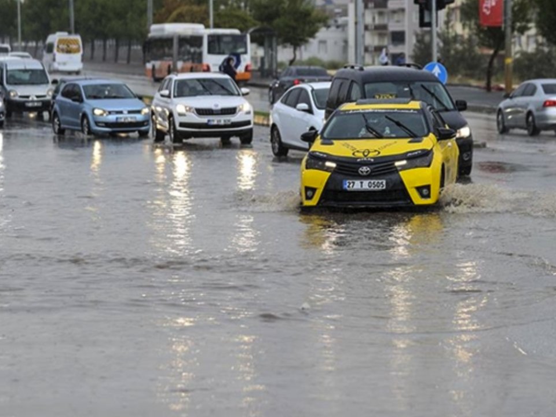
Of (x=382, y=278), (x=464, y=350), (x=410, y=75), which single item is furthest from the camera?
(x=410, y=75)

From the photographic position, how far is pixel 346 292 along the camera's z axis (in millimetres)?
12179

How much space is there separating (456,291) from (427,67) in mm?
21670

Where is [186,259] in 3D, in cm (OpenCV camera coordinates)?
(-81, 45, 1447)

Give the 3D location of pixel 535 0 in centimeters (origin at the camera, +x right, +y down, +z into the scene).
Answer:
(1018, -824, 6429)

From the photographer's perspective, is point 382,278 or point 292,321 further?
point 382,278

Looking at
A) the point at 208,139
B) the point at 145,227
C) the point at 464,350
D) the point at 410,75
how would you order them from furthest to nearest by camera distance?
the point at 208,139
the point at 410,75
the point at 145,227
the point at 464,350

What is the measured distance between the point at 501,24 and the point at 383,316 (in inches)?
1951

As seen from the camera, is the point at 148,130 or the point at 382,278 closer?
the point at 382,278

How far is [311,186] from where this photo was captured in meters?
18.8

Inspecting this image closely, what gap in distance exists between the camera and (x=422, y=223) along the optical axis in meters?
17.4

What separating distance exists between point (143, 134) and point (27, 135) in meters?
3.18

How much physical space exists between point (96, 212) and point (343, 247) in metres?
4.82

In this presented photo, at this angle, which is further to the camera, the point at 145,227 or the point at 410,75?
the point at 410,75

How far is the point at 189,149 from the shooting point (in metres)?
33.5

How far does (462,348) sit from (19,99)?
4313 centimetres

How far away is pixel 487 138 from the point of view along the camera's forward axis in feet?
121

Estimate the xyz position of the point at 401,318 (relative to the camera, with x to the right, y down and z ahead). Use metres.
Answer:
(0.82, 0.73, 10.88)

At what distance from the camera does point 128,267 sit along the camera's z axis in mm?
13946

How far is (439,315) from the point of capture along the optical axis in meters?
11.0

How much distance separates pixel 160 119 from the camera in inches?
1431

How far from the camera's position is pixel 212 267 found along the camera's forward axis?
45.6 feet

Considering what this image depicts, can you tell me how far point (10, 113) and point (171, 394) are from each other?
4535 cm
